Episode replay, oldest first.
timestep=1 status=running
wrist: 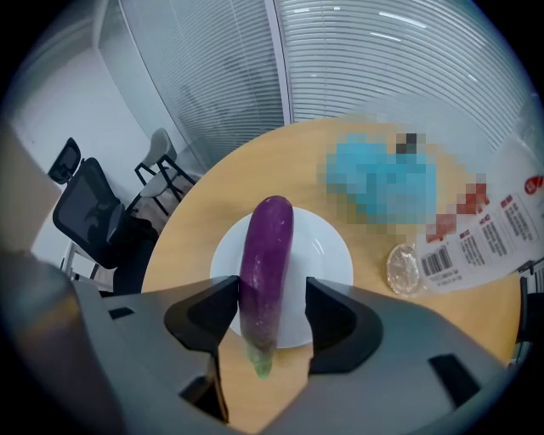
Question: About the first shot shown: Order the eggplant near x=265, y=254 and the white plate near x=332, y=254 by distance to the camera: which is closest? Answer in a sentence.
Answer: The eggplant is closer.

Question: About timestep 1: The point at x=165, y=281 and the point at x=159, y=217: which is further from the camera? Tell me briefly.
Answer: the point at x=159, y=217

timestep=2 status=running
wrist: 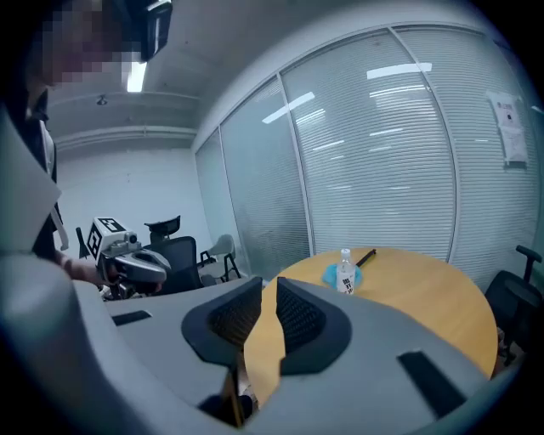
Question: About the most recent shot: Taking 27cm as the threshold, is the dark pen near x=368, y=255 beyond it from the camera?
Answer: yep

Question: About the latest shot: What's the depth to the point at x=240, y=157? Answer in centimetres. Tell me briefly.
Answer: Maybe 145.3cm.

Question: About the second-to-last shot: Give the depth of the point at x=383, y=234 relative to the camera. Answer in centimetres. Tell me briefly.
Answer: About 13.6cm.

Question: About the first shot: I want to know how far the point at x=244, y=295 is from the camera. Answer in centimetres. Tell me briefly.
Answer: Roughly 8.9cm.

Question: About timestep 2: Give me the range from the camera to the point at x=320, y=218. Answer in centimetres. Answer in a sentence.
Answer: I'd say 101.6cm.

